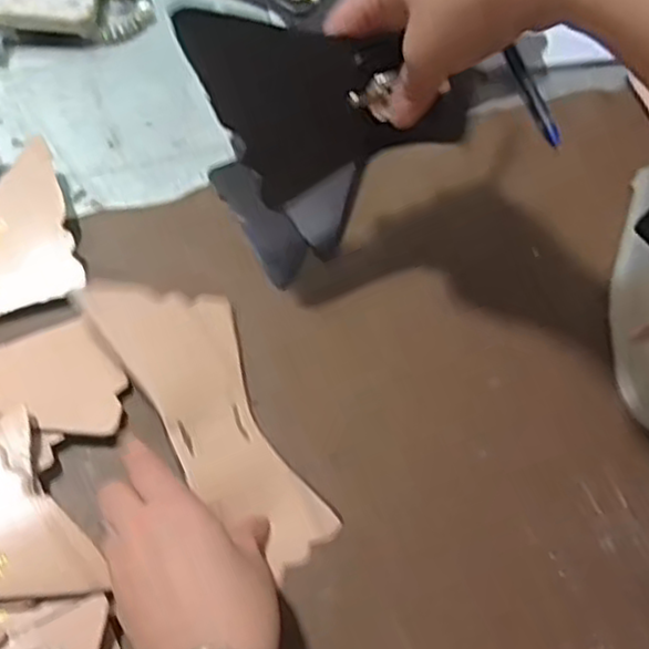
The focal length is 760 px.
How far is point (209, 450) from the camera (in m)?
0.45
